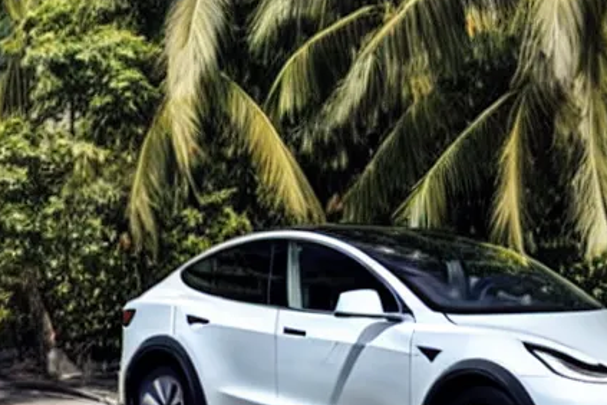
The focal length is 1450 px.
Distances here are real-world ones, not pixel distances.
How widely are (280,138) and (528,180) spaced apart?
3.57m

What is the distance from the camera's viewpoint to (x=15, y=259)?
55.2ft

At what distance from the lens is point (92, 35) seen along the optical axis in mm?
17116

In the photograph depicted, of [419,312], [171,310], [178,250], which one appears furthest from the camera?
[178,250]

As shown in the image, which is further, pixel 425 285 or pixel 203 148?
pixel 203 148

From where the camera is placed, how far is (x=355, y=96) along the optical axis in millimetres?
14622

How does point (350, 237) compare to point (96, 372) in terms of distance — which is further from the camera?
point (96, 372)

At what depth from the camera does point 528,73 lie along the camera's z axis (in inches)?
546

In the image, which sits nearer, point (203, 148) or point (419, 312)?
point (419, 312)

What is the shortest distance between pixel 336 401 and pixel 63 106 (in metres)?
9.81

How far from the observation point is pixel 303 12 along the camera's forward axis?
51.4ft

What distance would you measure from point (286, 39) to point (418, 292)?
10.0 metres

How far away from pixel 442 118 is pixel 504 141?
1141 mm

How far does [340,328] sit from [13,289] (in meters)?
12.1

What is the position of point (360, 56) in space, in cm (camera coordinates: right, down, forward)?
(57, -144, 1444)

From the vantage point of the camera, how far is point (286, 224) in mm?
16997

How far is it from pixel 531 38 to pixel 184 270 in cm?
472

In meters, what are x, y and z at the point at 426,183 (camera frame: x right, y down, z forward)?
(1.20, -0.19, 14.19)

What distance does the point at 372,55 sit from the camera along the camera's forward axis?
1436 cm

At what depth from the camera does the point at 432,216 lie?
1410cm

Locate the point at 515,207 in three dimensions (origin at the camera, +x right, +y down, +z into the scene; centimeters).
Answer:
(198, 5, 1357)

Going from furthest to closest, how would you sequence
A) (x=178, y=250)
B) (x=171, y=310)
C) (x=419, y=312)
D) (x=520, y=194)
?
(x=178, y=250) → (x=520, y=194) → (x=171, y=310) → (x=419, y=312)

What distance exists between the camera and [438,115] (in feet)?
50.1
